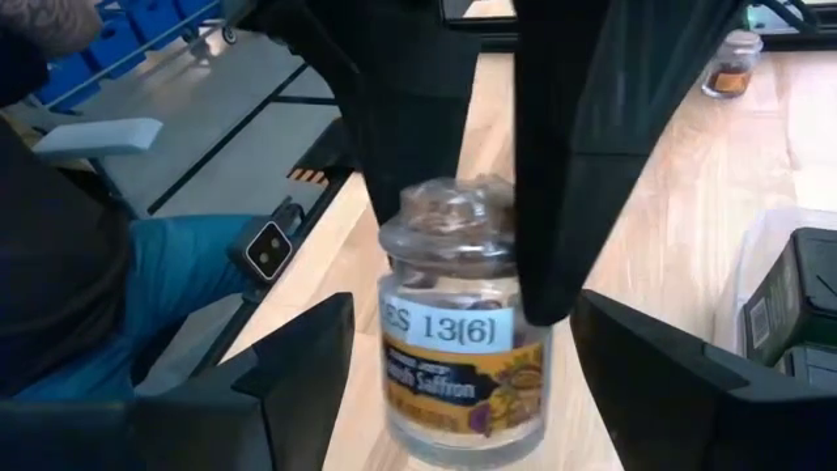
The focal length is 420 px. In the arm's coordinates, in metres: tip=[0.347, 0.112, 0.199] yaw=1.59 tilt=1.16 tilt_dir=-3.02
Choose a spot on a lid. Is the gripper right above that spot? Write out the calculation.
Lid: pixel (450, 208)
Spot straight below the gripper: (460, 308)
Gap right in the image ≈ 0.003 m
Gap up in the image ≈ -0.002 m
Image right, in the arm's axes = (cos(yaw), sin(yaw)) = (cos(1.59), sin(1.59)) = (-0.019, 1.000)
Image up, in the arm's axes = (-sin(yaw), cos(yaw)) = (-1.000, -0.019)
Move = gap right * image right + gap up * image up = 0.003 * (-0.019, 1.000) + (-0.002) * (-1.000, -0.019) = (0.002, 0.003) m
New position = tip + move = (0.347, 0.112) + (0.002, 0.003) = (0.349, 0.115) m
Length of the move = sqrt(0.002^2 + 0.003^2) = 0.004 m
Lined up (within 0.02 m)? 0.004 < 0.02, so yes
